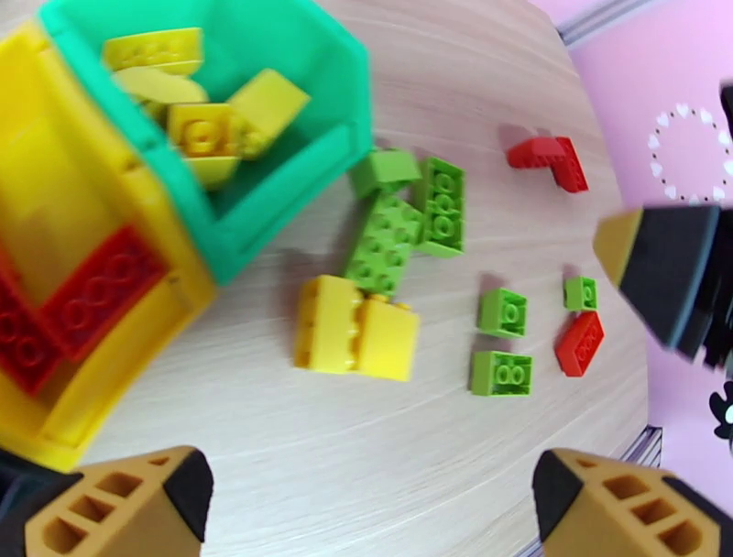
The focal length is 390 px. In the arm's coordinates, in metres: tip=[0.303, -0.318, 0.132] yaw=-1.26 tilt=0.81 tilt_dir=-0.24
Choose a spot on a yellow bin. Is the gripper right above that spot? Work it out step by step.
Yellow bin: at (119, 366)
Spot straight below the gripper: (262, 411)
Gap right in the picture ≈ -0.074 m
Gap up in the picture ≈ 0.021 m
Picture right, in the arm's axes = (cos(yaw), sin(yaw)) = (cos(-1.26), sin(-1.26)) = (0.306, -0.952)
Picture up, in the arm's axes = (-sin(yaw), cos(yaw)) = (0.952, 0.306)
Move = gap right × picture right + gap up × picture up = -0.074 × (0.306, -0.952) + 0.021 × (0.952, 0.306) = (-0.003, 0.077) m
Goal = tip + move = (0.303, -0.318) + (-0.003, 0.077) = (0.300, -0.241) m
Length of the move = √((-0.003)² + 0.077²) = 0.077 m
Lined up (within 0.02 m)? 0.077 ≥ 0.02, so no
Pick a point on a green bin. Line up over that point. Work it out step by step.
Green bin: at (302, 183)
Spot straight below the gripper: (262, 411)
Gap right in the picture ≈ 0.005 m
Gap up in the picture ≈ 0.114 m
Picture right, in the arm's axes = (cos(yaw), sin(yaw)) = (cos(-1.26), sin(-1.26)) = (0.306, -0.952)
Picture up, in the arm's axes = (-sin(yaw), cos(yaw)) = (0.952, 0.306)
Move = gap right × picture right + gap up × picture up = 0.005 × (0.306, -0.952) + 0.114 × (0.952, 0.306) = (0.110, 0.030) m
Goal = tip + move = (0.303, -0.318) + (0.110, 0.030) = (0.413, -0.288) m
Length of the move = √(0.110² + 0.030²) = 0.114 m
Lined up to begin with (within 0.02 m)? 0.114 ≥ 0.02, so no
